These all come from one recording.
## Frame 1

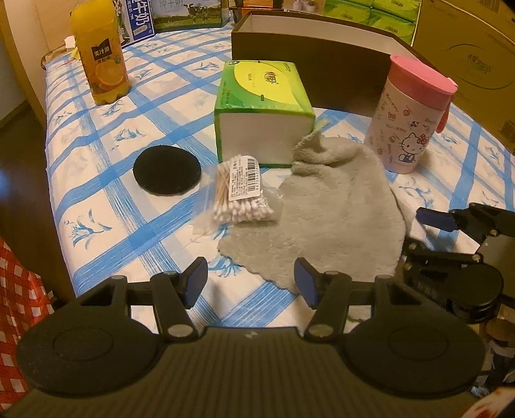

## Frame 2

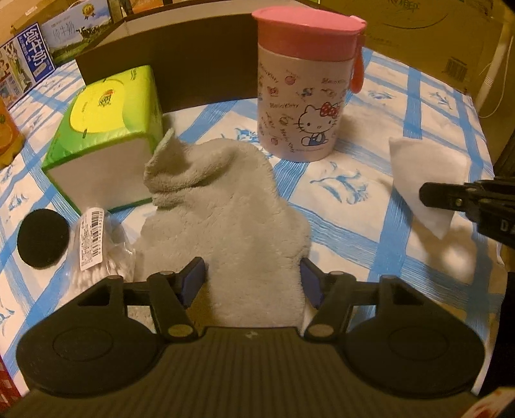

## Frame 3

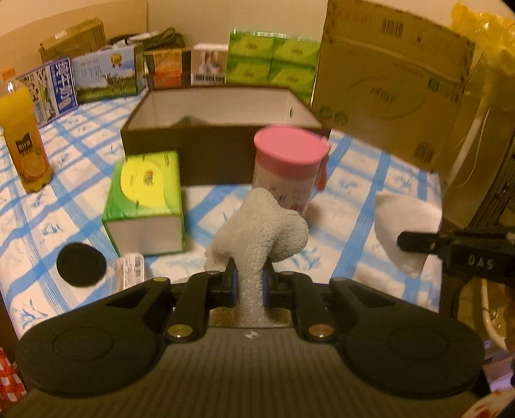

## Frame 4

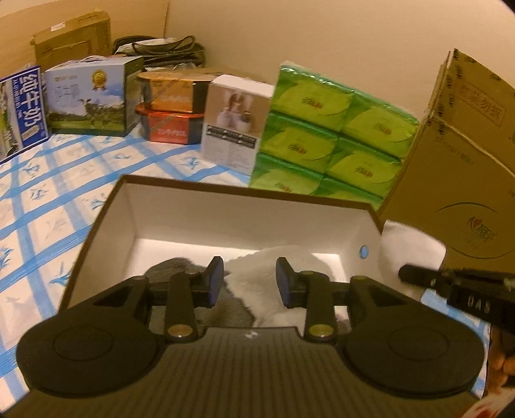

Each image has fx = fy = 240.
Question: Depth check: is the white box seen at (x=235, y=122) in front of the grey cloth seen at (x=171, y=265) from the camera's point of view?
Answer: Nope

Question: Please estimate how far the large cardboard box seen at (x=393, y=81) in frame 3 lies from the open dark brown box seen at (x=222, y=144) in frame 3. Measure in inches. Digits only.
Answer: 18

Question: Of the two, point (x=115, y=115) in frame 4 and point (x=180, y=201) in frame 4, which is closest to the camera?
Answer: point (x=180, y=201) in frame 4

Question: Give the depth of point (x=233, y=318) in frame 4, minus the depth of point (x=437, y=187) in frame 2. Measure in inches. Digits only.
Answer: 3

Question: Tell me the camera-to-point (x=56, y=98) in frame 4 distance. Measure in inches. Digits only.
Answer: 18

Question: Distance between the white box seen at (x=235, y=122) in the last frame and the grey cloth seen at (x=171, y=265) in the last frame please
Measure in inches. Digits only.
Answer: 12

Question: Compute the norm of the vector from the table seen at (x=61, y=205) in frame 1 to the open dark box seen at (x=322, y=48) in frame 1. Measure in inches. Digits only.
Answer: 16

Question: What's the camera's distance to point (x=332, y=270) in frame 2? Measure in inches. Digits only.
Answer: 7

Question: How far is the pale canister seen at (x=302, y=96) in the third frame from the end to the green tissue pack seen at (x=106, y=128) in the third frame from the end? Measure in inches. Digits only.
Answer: 6

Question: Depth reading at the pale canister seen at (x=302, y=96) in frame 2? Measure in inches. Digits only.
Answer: 7

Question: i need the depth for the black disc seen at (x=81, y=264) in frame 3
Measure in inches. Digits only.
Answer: 10

